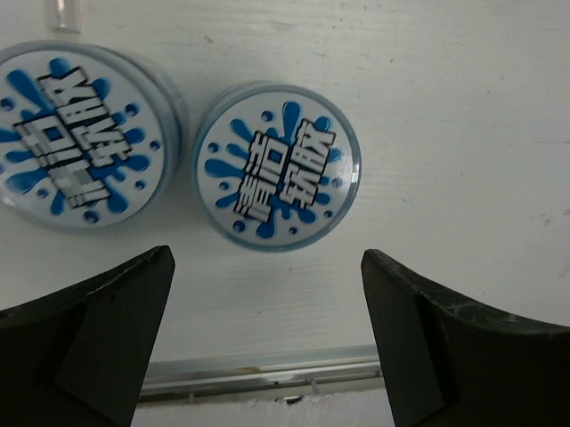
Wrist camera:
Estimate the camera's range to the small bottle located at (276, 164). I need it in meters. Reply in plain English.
It's 0.128 m away.

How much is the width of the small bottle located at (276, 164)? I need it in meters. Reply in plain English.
Close to 0.063 m.

